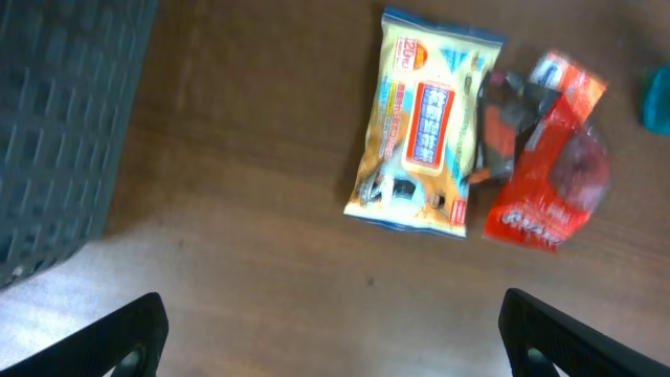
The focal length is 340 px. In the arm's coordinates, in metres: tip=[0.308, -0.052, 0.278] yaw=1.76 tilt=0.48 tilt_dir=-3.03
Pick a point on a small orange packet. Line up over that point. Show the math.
Small orange packet: at (559, 73)
Going straight down, the gripper lands at: (325, 225)
Error right in the picture ≈ 0.251 m
Error up in the picture ≈ 0.167 m
Picture right, in the arm's axes = (cos(yaw), sin(yaw)) = (cos(1.76), sin(1.76)) = (-0.188, 0.982)
Picture up, in the arm's axes = (-sin(yaw), cos(yaw)) = (-0.982, -0.188)
Move = error right * picture right + error up * picture up = 0.251 * (-0.188, 0.982) + 0.167 * (-0.982, -0.188) = (-0.211, 0.215) m
New position = tip + move = (0.308, -0.052) + (-0.211, 0.215) = (0.097, 0.163) m
Length of the move = sqrt((-0.211)^2 + 0.215^2) = 0.301 m
Lined up before moving (within 0.02 m)? 0.301 >= 0.02, so no
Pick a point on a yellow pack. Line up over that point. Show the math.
Yellow pack: at (438, 58)
Going straight down, the gripper lands at: (325, 225)
Error right in the picture ≈ 0.117 m
Error up in the picture ≈ 0.179 m
Picture right, in the arm's axes = (cos(yaw), sin(yaw)) = (cos(1.76), sin(1.76)) = (-0.188, 0.982)
Picture up, in the arm's axes = (-sin(yaw), cos(yaw)) = (-0.982, -0.188)
Move = error right * picture right + error up * picture up = 0.117 * (-0.188, 0.982) + 0.179 * (-0.982, -0.188) = (-0.198, 0.081) m
New position = tip + move = (0.308, -0.052) + (-0.198, 0.081) = (0.110, 0.029) m
Length of the move = sqrt((-0.198)^2 + 0.081^2) = 0.214 m
Lined up before moving (within 0.02 m)? 0.214 >= 0.02, so no
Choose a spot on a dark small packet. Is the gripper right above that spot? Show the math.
Dark small packet: at (515, 104)
Going straight down, the gripper lands at: (325, 225)
Error right in the picture ≈ 0.202 m
Error up in the picture ≈ 0.132 m
Picture right, in the arm's axes = (cos(yaw), sin(yaw)) = (cos(1.76), sin(1.76)) = (-0.188, 0.982)
Picture up, in the arm's axes = (-sin(yaw), cos(yaw)) = (-0.982, -0.188)
Move = error right * picture right + error up * picture up = 0.202 * (-0.188, 0.982) + 0.132 * (-0.982, -0.188) = (-0.168, 0.174) m
New position = tip + move = (0.308, -0.052) + (-0.168, 0.174) = (0.140, 0.122) m
Length of the move = sqrt((-0.168)^2 + 0.174^2) = 0.242 m
Lined up (within 0.02 m)? 0.242 >= 0.02, so no
